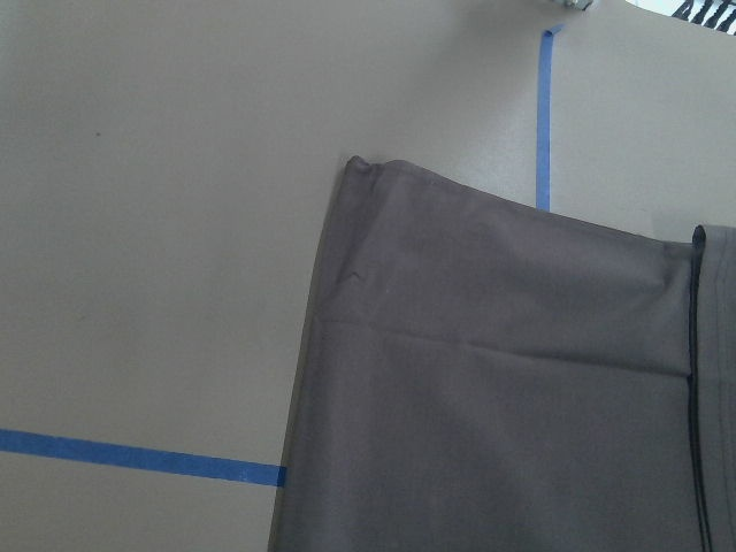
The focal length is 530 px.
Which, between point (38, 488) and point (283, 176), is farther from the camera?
point (283, 176)

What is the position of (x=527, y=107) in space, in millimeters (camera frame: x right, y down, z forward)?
(116, -126, 391)

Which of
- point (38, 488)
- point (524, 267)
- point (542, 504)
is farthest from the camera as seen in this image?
point (524, 267)

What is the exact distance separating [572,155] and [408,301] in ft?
0.561

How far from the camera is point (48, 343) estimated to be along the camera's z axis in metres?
0.278

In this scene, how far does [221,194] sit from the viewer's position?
1.058ft

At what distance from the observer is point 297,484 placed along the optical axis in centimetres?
27.8

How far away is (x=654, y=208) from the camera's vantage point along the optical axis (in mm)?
385

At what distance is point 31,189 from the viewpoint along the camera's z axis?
0.301 metres

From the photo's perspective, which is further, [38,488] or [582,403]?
[582,403]

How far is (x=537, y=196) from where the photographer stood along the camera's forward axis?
368 mm

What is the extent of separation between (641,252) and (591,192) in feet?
0.175

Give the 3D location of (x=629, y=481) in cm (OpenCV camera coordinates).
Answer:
(15.4, 11.9, 31.5)

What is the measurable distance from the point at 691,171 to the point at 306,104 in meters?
0.291

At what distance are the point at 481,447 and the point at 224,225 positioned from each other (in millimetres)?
196

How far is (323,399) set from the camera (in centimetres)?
29.4

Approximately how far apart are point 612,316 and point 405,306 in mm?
139

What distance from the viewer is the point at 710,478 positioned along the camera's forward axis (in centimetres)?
32.4

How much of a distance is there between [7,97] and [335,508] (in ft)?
0.993

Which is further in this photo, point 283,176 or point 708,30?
point 708,30

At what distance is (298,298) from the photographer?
1.022 ft

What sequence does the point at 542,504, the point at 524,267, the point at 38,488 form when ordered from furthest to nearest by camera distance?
1. the point at 524,267
2. the point at 542,504
3. the point at 38,488

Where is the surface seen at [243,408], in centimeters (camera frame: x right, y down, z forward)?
(-6.7, 6.9, 28.6)
